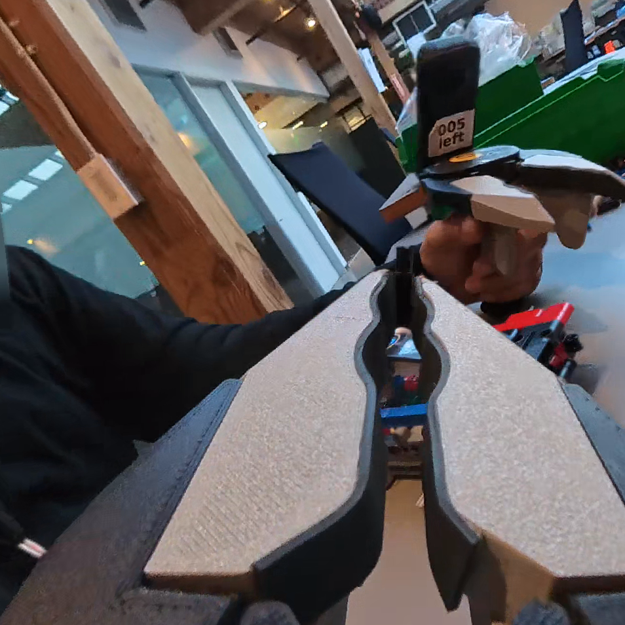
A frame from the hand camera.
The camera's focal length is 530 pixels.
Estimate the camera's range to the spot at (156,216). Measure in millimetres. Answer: about 1242 millimetres
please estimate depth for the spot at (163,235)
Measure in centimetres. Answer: about 125 centimetres
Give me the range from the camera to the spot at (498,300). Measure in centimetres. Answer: about 40 centimetres
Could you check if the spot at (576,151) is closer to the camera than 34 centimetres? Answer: no
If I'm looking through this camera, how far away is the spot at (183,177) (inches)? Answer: about 50 inches
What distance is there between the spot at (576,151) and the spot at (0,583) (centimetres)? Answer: about 69 centimetres
